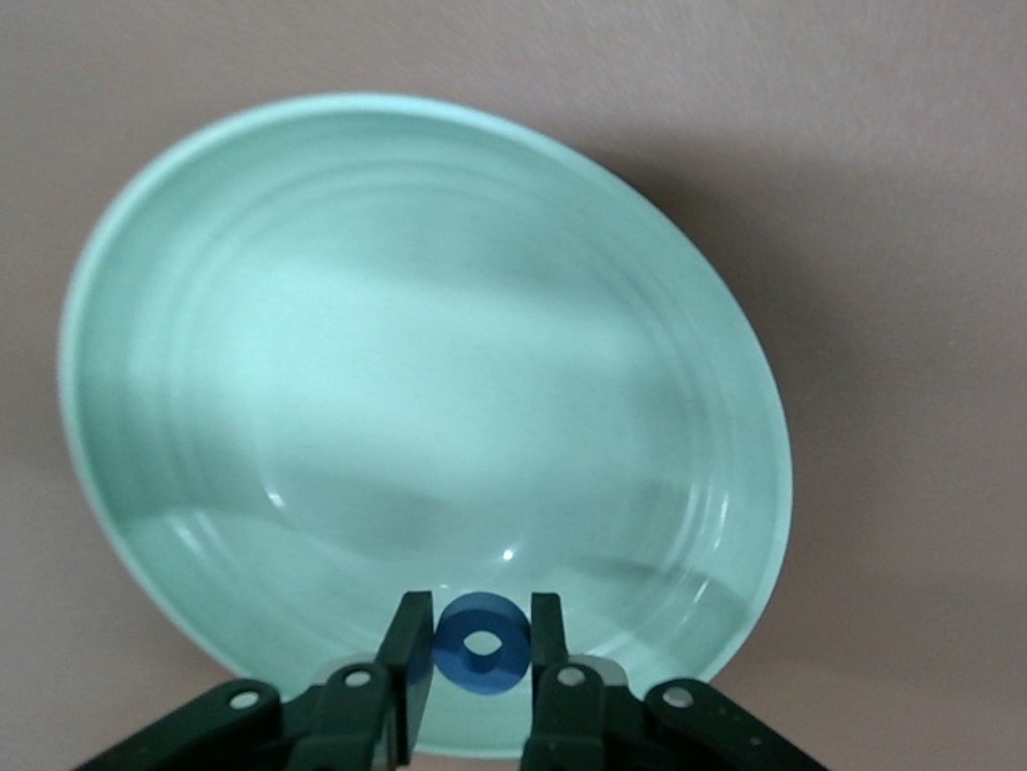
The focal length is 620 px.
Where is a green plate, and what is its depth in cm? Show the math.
Pixel: (387, 349)
Edges: (61, 395), (775, 392)
Size in the image = √((775 − 61)² + (395 − 392)²) = 714 px
Physical size ≈ 18.6 cm
Depth = focal length × physical size / size in the image = 620 × 18.6 / 714 = 16.2 cm
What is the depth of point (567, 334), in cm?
16.2
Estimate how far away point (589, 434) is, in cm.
17.3
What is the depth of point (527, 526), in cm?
18.9
